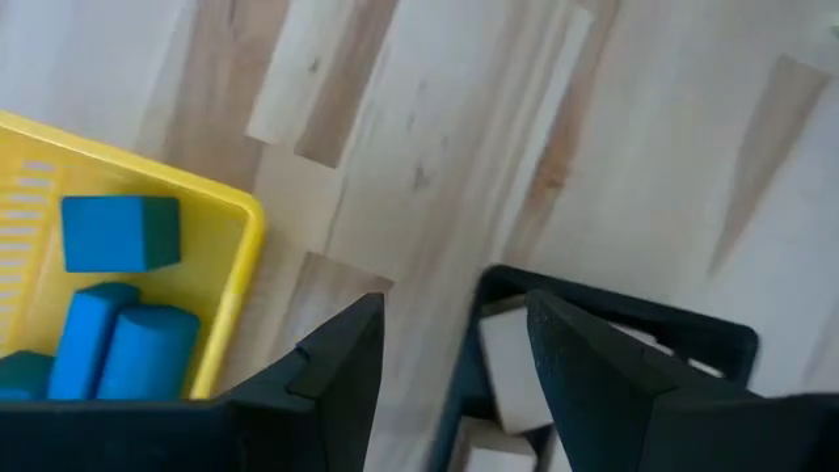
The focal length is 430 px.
How far are the fingers' ends from the cube at column 121, row 228?
The gap is 13.8 centimetres.
Tell me how much farther the gripper must advance to line up with the yellow basket at column 57, row 164.
8.5 centimetres.
left or right of the jaws: the yellow basket at column 57, row 164
Left!
End effector frame, image vertical: up or down toward the yellow basket at column 57, row 164?
That's a move up.
